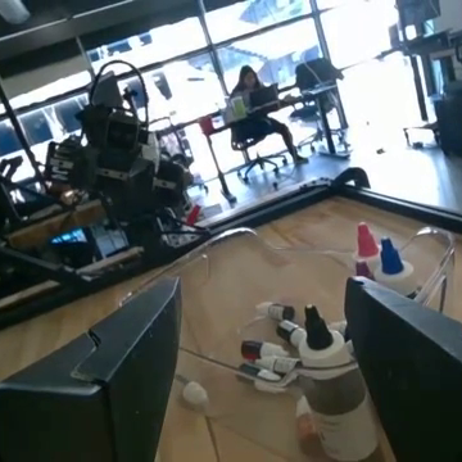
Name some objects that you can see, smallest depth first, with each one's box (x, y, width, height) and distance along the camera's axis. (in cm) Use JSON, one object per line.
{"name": "white bottle with black cap", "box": [299, 305, 81, 157], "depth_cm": 23.4}
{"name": "bottle with blue cap", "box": [373, 237, 48, 62], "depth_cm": 28.2}
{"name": "bottle with red cap", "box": [354, 222, 26, 56], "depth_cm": 32.0}
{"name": "dry erase marker", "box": [237, 363, 48, 31], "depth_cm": 35.8}
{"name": "dry erase marker", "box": [241, 340, 48, 21], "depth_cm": 39.8}
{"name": "dry erase marker", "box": [255, 302, 40, 19], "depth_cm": 47.1}
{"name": "clear plastic bin", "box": [131, 228, 323, 233], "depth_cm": 60.5}
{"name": "wooden desk", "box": [6, 200, 101, 49], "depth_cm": 165.6}
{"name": "office chair", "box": [290, 58, 59, 95], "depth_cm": 390.6}
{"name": "laptop", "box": [248, 83, 32, 26], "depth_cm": 396.4}
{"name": "office chair", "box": [231, 130, 56, 54], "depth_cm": 399.0}

